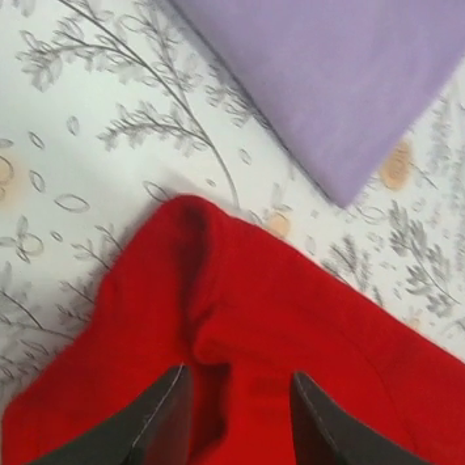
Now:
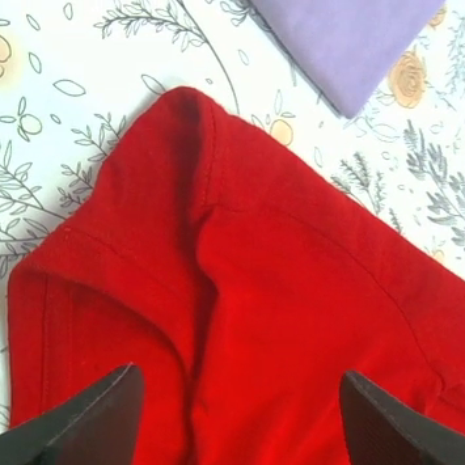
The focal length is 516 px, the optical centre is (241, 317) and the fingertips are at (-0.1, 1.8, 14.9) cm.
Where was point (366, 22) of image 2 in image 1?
[364, 120]
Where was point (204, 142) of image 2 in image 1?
[209, 251]
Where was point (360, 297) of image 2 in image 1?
[344, 373]
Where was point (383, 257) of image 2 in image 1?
[367, 331]
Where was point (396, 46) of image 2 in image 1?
[390, 140]
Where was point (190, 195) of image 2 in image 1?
[191, 297]
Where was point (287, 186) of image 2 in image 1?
[284, 282]
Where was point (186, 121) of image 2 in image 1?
[189, 228]
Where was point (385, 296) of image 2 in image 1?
[368, 365]
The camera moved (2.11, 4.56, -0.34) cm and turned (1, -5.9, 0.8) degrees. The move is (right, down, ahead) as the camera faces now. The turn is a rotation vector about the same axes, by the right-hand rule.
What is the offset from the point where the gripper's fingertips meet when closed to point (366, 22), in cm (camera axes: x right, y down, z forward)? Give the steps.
Match in image 1: (364, 120)
Lens distortion: small
With the camera's turn undone = (364, 120) rotated by (-1, 5.9, -0.8) degrees = (418, 122)
Disparity in y = 122 - 22 = 100 px
Pixels from centre = 122 - 317 = -195 px
Depth = (focal length * move down - pixels from centre * move ahead) / disparity = (516 * 4.56 - (-195) * (-0.34)) / 100 = (2352.96 - 66.3) / 100 = 2286.66 / 100 = 22.9 cm
Right of the camera: about 5.6 cm
Down from the camera: about -13.3 cm
Offset = (right, down, depth) - fingertips = (5.6, -13.3, 22.9) - (-0.1, 1.8, 14.9) = (5.7, -15.1, 8.0) cm
Between the fingers? no
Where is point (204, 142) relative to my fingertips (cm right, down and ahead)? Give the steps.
Match in image 1: (209, 251)
Lens distortion: small
With the camera's turn undone = (209, 251) rotated by (-1, 5.9, -0.8) degrees = (261, 260)
Disparity in y = 260 - 142 = 118 px
Pixels from centre = 260 - 317 = -57 px
Depth = (focal length * move down - pixels from centre * move ahead) / disparity = (516 * 4.56 - (-57) * (-0.34)) / 118 = (2352.96 - 19.38) / 118 = 2333.58 / 118 = 19.8 cm
Right of the camera = (x - centre x) * depth / focal length = (204 - 241) * 19.8 / 516 = -1.4 cm
Down from the camera = (y - centre y) * depth / focal length = (142 - 317) * 19.8 / 516 = -6.7 cm
Offset = (right, down, depth) - fingertips = (-1.4, -6.7, 19.8) - (-0.1, 1.8, 14.9) = (-1.3, -8.5, 4.9) cm
Between the fingers? no
